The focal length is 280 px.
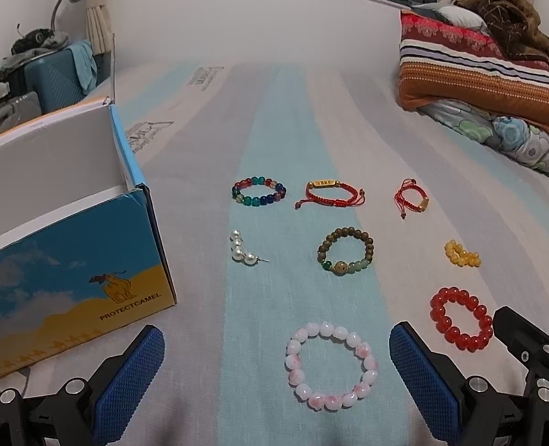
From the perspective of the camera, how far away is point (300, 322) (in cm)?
21.4

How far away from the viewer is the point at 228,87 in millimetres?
828

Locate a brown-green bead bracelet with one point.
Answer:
(345,256)

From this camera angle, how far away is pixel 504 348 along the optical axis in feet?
0.617

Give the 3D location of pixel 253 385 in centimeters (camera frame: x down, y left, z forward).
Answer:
(11.3, 1.5, 17.2)

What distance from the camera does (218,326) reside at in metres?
0.206

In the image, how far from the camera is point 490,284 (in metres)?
0.253

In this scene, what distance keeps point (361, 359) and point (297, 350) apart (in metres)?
0.051

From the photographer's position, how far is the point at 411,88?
2.618 feet

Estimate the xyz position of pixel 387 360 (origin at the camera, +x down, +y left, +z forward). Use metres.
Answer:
(0.106, -0.090, 0.189)

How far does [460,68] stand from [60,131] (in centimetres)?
105.0

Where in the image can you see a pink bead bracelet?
(331, 372)

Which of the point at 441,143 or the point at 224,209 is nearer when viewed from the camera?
the point at 224,209

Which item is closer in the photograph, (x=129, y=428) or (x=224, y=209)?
(x=129, y=428)

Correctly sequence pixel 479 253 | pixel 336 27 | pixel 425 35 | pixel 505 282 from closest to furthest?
pixel 505 282, pixel 479 253, pixel 425 35, pixel 336 27

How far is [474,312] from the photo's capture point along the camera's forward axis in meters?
0.221

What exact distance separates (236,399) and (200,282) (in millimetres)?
109

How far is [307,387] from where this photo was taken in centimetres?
16.9

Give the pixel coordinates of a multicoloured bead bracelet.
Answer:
(259, 192)

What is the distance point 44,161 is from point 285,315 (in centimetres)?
34.0

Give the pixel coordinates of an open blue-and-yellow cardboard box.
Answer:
(28, 263)
